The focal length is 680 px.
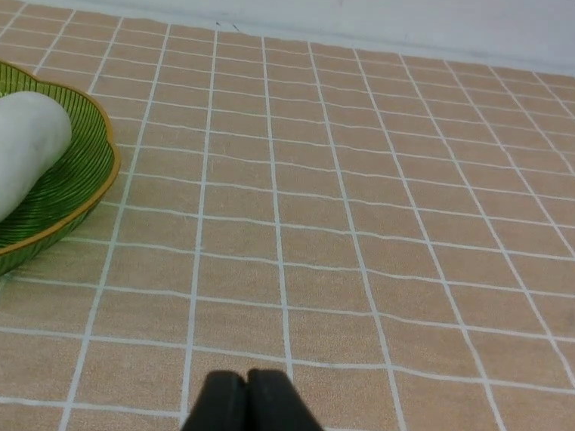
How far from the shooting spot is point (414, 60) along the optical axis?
2.355 feet

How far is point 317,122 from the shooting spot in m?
0.548

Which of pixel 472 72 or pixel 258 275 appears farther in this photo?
pixel 472 72

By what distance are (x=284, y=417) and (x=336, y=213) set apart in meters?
0.344

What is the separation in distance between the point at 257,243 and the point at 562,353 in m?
0.168

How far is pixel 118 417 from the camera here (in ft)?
0.891

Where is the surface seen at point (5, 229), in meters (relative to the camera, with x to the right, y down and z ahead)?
(-0.151, 0.007, 0.357)

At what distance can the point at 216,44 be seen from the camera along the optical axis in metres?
0.665

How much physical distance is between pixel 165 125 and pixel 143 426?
274 mm

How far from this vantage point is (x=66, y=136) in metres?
0.394

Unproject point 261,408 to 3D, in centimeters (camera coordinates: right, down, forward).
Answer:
(-0.4, 2.8, 9.8)

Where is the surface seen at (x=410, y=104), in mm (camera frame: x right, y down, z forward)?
(106, -96, 614)

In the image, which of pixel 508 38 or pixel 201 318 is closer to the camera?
pixel 201 318

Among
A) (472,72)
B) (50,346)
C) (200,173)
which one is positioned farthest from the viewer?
(472,72)

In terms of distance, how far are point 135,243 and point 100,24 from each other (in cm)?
36.4

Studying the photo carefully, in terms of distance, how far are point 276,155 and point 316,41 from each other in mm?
270

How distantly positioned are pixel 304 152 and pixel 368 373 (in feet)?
0.708

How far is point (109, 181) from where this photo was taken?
345 mm

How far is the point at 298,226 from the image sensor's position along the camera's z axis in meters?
0.416

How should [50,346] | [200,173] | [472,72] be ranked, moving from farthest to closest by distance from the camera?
[472,72], [200,173], [50,346]

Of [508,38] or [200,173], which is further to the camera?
[508,38]

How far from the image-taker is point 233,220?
1.337ft

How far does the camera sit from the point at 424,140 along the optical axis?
0.554 meters
